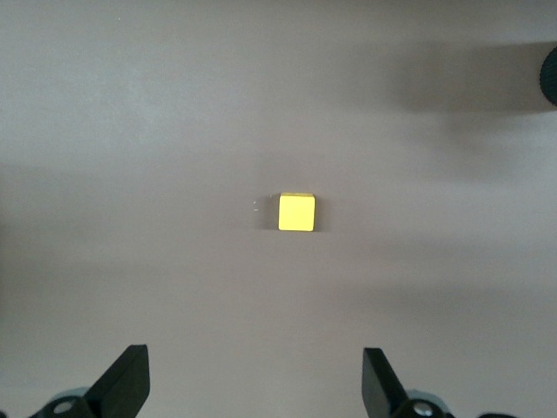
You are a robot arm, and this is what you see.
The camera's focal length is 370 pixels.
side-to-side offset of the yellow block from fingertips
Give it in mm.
right: 32 millimetres

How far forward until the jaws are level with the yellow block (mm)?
about 350 millimetres

